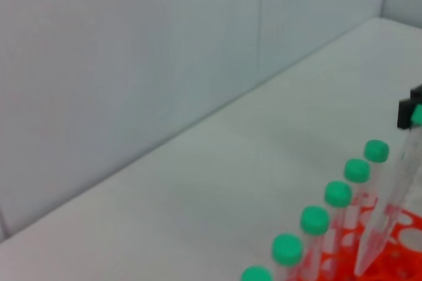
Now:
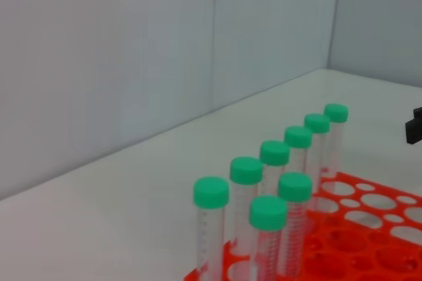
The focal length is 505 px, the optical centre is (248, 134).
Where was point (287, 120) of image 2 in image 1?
[333, 96]
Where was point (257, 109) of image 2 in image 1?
[305, 80]
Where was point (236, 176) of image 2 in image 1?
[278, 259]
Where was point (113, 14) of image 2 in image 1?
[162, 22]
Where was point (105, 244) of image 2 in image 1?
[164, 261]
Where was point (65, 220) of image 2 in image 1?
[127, 230]
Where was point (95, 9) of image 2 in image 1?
[145, 22]
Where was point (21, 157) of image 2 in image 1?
[85, 166]
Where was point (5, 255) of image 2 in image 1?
[79, 273]
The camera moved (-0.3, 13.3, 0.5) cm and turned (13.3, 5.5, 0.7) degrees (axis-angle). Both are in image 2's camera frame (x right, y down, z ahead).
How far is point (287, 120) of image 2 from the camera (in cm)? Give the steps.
Match in image 1: (333, 96)
Lens distortion: small
With the camera's turn undone = (333, 96) rotated by (-13.3, -5.5, -0.7) degrees = (284, 213)
Parallax in y = 213 - 120 = 93 px
Pixels from centre = 213 - 134 = 79 px
Depth = (focal length * move down - pixels from centre * move ahead) / parallax = (505 * 13.3 - 79 * 0.5) / 93 = (6716.5 - 39.5) / 93 = 6677 / 93 = 71.8 cm
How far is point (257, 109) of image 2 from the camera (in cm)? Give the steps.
Match in image 1: (305, 80)
Lens distortion: small
With the camera's turn undone = (305, 80) rotated by (-13.3, -5.5, -0.7) degrees = (256, 197)
Parallax in y = 197 - 109 = 88 px
Pixels from centre = 197 - 134 = 63 px
Depth = (focal length * move down - pixels from centre * move ahead) / parallax = (505 * 13.3 - 63 * 0.5) / 88 = (6716.5 - 31.5) / 88 = 6685 / 88 = 76.0 cm
